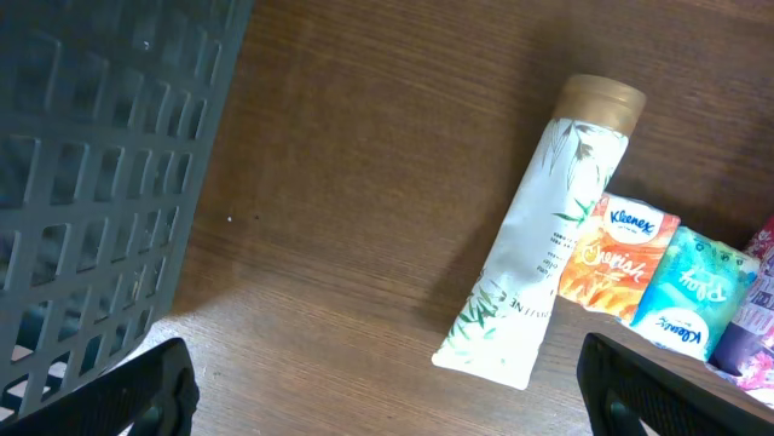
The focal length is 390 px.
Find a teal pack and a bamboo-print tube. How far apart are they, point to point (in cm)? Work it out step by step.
Teal pack: at (694, 291), depth ≈ 24.6 cm
Bamboo-print tube: at (546, 230), depth ≈ 24.7 cm
Difference across the image ≈ 10.2 cm
Depth difference = 24.7 - 24.6 = 0.1 cm
Total distance = sqrt(difference across the image^2 + depth difference^2) = sqrt(10.2^2 + 0.1^2) = 10.2 cm
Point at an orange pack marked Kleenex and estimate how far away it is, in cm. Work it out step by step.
Pixel: (623, 253)
Edges: (590, 309), (642, 204)
Size in pixels = sqrt((642 - 590)^2 + (309 - 204)^2) = 117 px
Actual size ≈ 7.6 cm
Distance = focal length * actual size / size in pixels = 390 * 7.6 / 117 = 25.3 cm
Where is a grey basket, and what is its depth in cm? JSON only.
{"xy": [98, 182], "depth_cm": 18.5}
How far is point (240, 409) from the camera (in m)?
0.317
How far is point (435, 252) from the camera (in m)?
0.292
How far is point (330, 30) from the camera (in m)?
0.289
